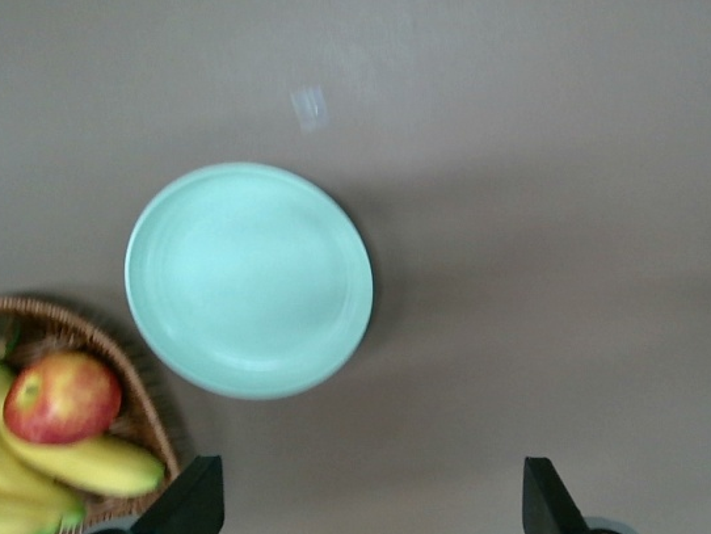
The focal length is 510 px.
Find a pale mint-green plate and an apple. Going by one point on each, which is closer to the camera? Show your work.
Pale mint-green plate: at (249, 284), depth ≈ 43.6 cm
Apple: at (63, 400), depth ≈ 38.4 cm
Depths: 38.4 < 43.6
Closer to the camera: apple
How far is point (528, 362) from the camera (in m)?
0.48
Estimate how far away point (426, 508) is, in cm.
52.3
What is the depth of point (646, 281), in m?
0.46
